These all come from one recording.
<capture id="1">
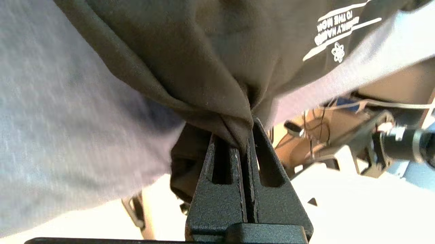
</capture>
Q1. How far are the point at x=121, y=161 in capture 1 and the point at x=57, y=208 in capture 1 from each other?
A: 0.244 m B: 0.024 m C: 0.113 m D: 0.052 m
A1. D: 0.052 m

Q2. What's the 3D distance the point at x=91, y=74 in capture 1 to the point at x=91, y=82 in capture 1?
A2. 0.005 m.

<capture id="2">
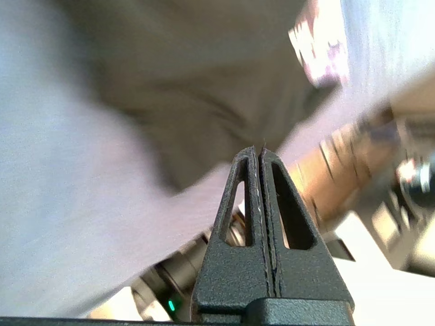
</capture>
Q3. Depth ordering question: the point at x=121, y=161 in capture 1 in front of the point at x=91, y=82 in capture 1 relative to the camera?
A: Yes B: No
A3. B: No

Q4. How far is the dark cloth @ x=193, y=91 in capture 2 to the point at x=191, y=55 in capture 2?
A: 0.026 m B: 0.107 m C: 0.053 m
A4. A: 0.026 m

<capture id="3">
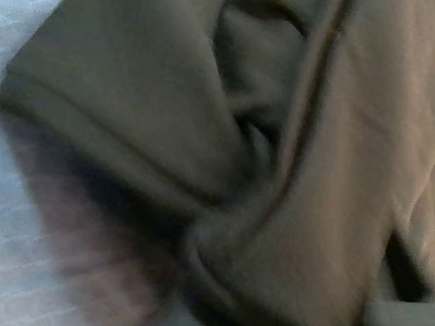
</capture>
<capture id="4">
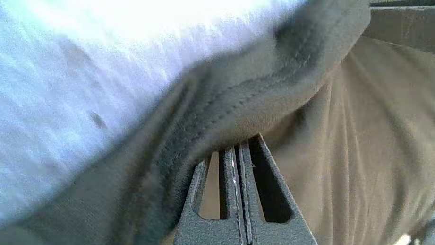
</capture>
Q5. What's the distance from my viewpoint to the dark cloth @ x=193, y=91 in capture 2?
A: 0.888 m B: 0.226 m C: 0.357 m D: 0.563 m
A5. B: 0.226 m

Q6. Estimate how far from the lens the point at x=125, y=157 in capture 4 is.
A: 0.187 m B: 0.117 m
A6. B: 0.117 m

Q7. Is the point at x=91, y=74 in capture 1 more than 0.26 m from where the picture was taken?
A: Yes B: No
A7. B: No

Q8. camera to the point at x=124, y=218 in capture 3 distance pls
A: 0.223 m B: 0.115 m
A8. B: 0.115 m

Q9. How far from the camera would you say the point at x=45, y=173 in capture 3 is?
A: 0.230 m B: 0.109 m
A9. B: 0.109 m

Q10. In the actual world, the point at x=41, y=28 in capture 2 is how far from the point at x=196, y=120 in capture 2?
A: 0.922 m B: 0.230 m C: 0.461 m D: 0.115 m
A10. D: 0.115 m

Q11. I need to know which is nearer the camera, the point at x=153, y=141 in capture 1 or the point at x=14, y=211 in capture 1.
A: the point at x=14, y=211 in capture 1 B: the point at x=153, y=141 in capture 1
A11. A: the point at x=14, y=211 in capture 1

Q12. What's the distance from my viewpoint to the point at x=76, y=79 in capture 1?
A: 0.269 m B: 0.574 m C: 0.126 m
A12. C: 0.126 m

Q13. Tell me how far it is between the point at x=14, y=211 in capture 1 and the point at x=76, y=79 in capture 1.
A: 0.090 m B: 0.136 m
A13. A: 0.090 m

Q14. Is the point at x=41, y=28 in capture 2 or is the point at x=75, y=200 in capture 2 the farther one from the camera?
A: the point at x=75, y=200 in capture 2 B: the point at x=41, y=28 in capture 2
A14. A: the point at x=75, y=200 in capture 2

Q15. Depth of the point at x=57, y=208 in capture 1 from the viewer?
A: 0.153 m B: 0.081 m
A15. A: 0.153 m

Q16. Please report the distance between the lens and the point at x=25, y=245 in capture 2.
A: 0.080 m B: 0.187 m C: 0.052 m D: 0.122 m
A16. B: 0.187 m

